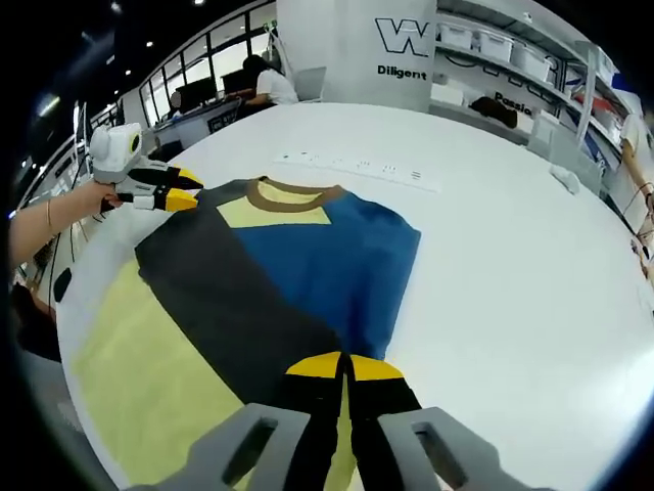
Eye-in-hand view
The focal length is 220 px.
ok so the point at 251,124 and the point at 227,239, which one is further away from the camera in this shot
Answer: point at 251,124
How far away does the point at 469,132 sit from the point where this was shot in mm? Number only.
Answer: 529
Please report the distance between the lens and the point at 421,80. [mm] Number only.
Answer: 1582
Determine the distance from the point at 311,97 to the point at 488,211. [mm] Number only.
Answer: 1995
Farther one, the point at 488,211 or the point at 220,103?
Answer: point at 220,103
